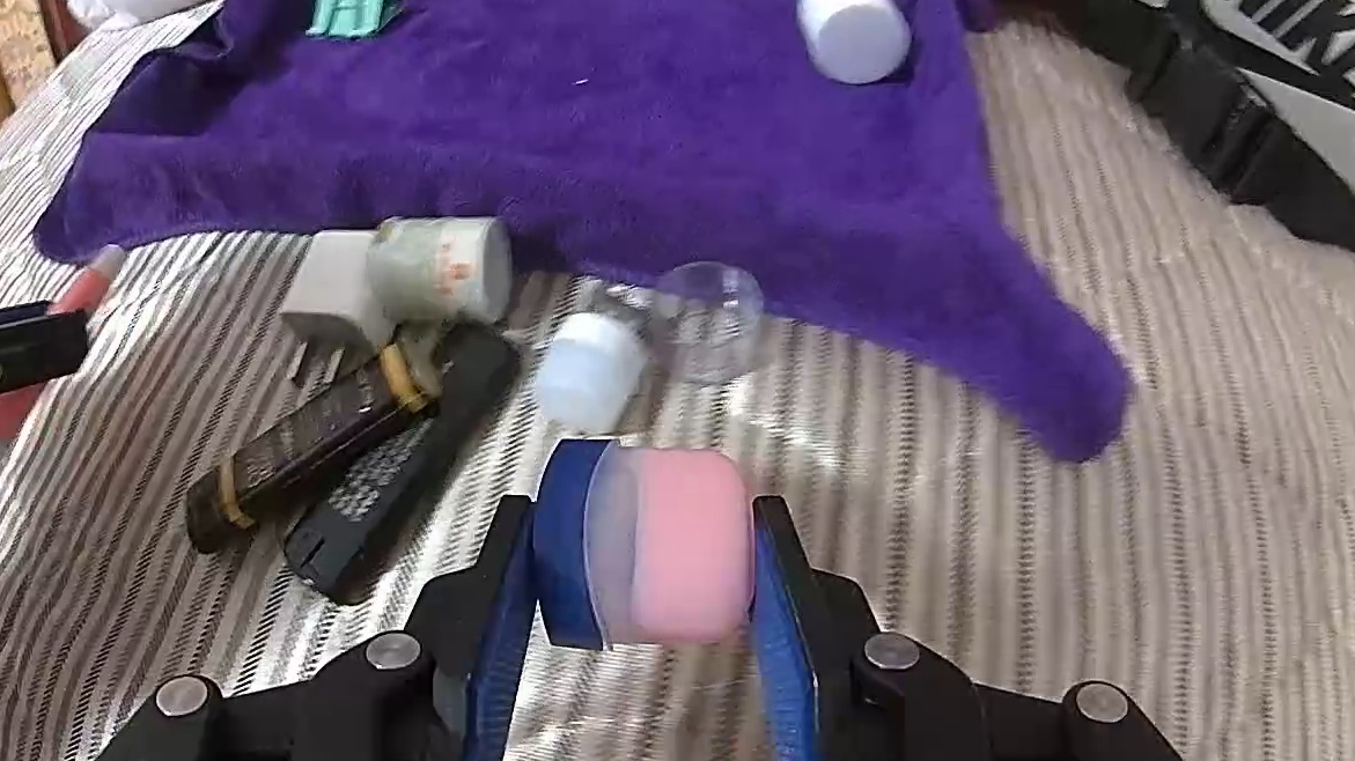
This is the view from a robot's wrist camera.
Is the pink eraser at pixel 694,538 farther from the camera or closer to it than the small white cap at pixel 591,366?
closer
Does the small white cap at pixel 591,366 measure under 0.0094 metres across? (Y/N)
N.
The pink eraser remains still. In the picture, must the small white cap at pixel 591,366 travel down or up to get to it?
down
